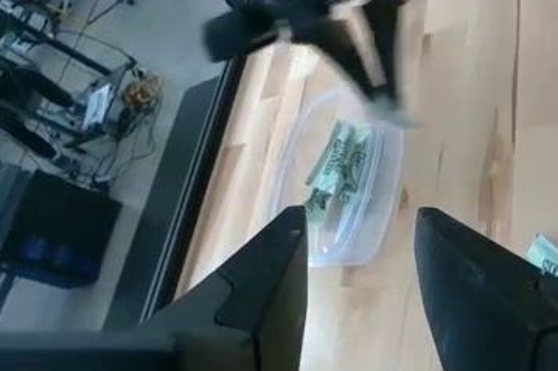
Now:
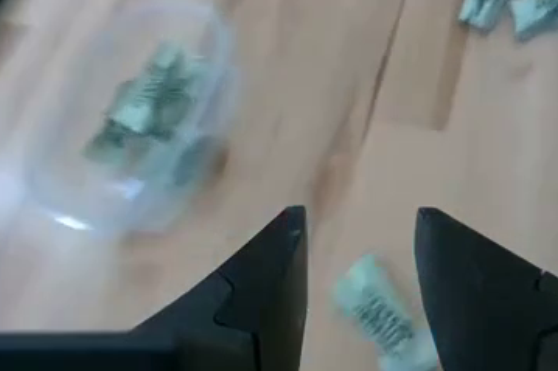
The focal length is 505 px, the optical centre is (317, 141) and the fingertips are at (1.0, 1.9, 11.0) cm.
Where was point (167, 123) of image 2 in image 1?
[356, 179]
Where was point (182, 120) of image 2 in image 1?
[365, 174]
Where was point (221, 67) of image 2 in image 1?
[383, 127]
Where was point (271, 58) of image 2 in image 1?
[422, 108]
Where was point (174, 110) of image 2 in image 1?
[360, 168]
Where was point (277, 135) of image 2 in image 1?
[442, 165]
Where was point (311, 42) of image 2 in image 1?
[451, 86]
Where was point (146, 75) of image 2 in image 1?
[331, 149]
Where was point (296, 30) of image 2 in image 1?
[436, 81]
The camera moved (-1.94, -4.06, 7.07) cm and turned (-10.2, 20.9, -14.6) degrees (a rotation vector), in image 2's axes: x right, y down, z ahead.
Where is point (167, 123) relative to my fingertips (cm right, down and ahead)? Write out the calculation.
In image 1: (356, 179)
Lens distortion: small
Without the rotation = (356, 179) rotated by (10.2, -20.9, 14.6) degrees = (169, 73)
Disparity in y = 73 - 123 = -50 px
Pixels from centre = 73 - 141 = -68 px
Depth = (focal length · move down - pixels from centre · move ahead) / disparity = (505 · (-4.06) - (-68) · 7.07) / (-50) = (-2050.3 - (-480.76)) / (-50) = -1569.54 / (-50) = 31.4 cm
Right of the camera = (x - centre x) · depth / focal length = (167 - 317) · 31.4 / 505 = -9.3 cm
Down from the camera = (y - centre y) · depth / focal length = (123 - 141) · 31.4 / 505 = -1.1 cm
Offset = (right, down, depth) - fingertips = (-9.3, -1.1, 31.4) - (1.0, 1.9, 11.0) = (-10.3, -3.0, 20.4) cm
Would the fingertips close on that exact spot? no
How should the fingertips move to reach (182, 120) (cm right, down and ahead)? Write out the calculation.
In image 1: (365, 174)
Lens distortion: small
Without the rotation = (365, 174) rotated by (10.2, -20.9, 14.6) degrees = (180, 71)
Disparity in y = 71 - 120 = -49 px
Pixels from centre = 71 - 141 = -70 px
Depth = (focal length · move down - pixels from centre · move ahead) / disparity = (505 · (-4.06) - (-70) · 7.07) / (-49) = (-2050.3 - (-494.9)) / (-49) = -1555.4 / (-49) = 31.7 cm
Right of the camera = (x - centre x) · depth / focal length = (182 - 317) · 31.7 / 505 = -8.5 cm
Down from the camera = (y - centre y) · depth / focal length = (120 - 141) · 31.7 / 505 = -1.3 cm
Offset = (right, down, depth) - fingertips = (-8.5, -1.3, 31.7) - (1.0, 1.9, 11.0) = (-9.5, -3.2, 20.7) cm
Would the fingertips close on that exact spot? no
